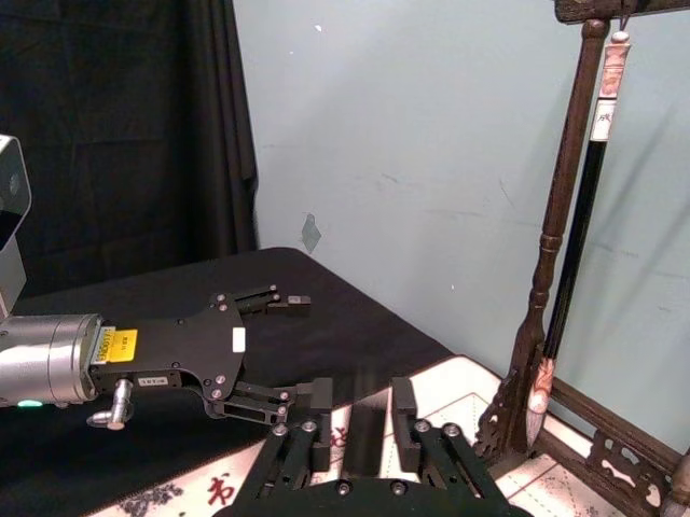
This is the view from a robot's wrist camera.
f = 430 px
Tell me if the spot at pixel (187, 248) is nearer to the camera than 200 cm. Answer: Yes.
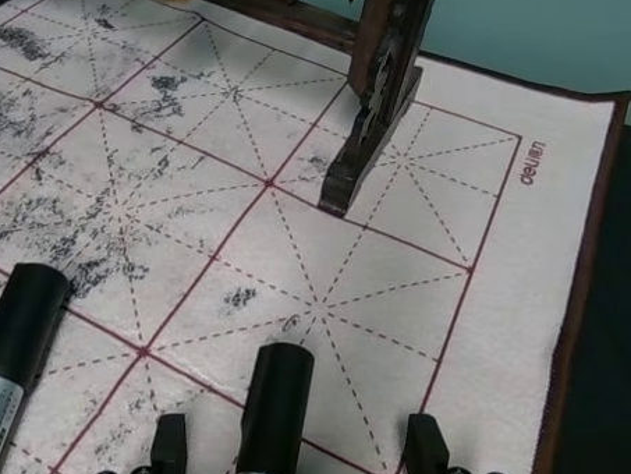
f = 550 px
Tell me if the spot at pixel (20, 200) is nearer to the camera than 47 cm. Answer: Yes.
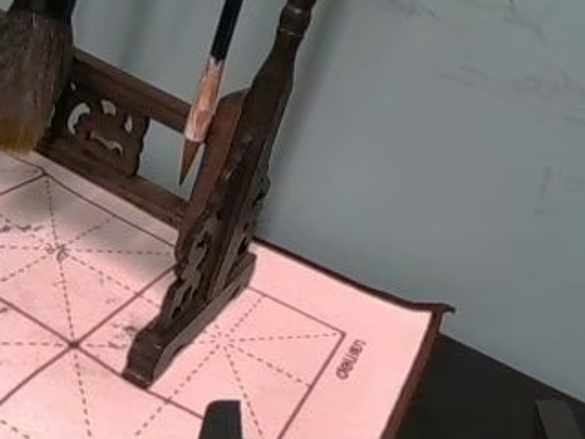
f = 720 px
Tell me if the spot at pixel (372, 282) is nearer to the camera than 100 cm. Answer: Yes.
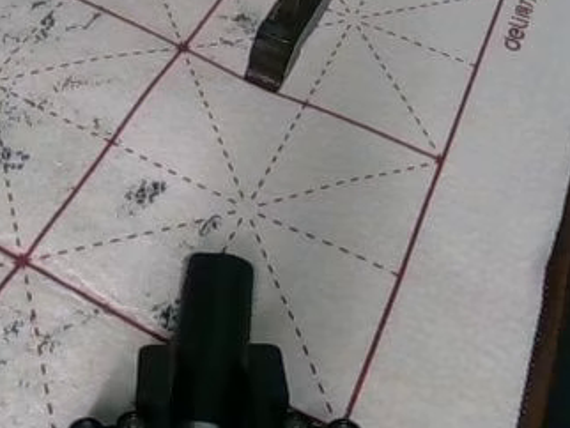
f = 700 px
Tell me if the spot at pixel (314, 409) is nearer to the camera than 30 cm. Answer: Yes.
